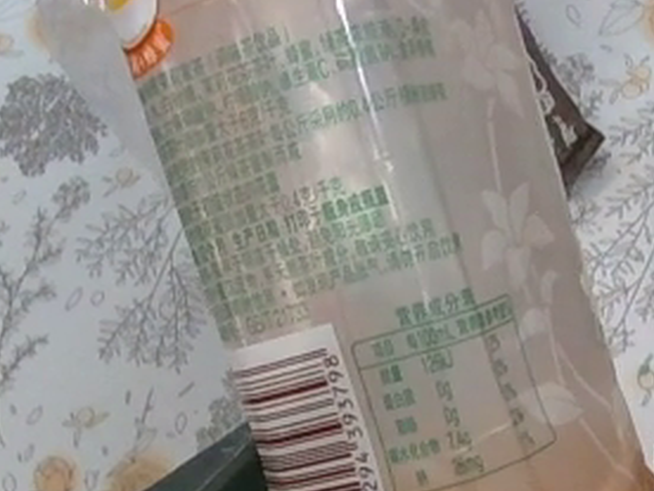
The depth at the surface at (200, 352) is 42.5 cm.
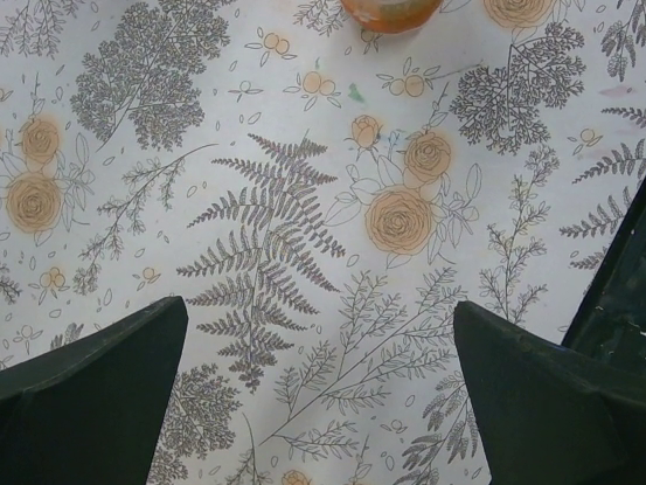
The depth at the surface at (133, 415) is 11.0 cm.
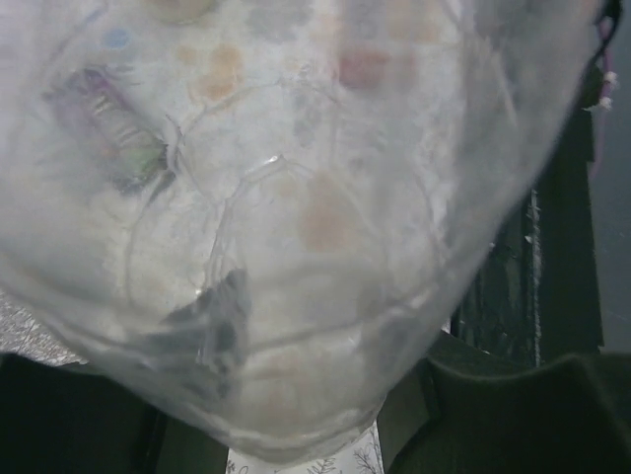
The depth at the surface at (537, 93) is 38.4 cm.
